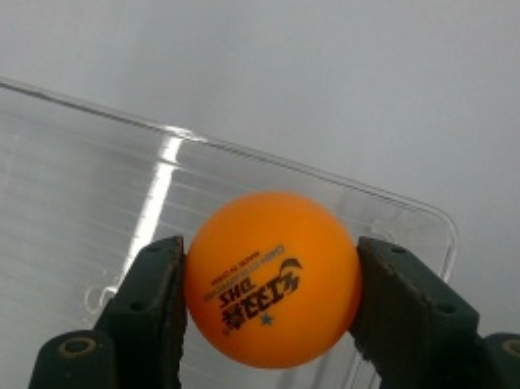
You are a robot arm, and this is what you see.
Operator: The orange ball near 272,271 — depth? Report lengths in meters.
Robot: It's about 0.078 meters away.
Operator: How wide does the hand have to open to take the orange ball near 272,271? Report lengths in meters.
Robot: Somewhere near 0.034 meters.
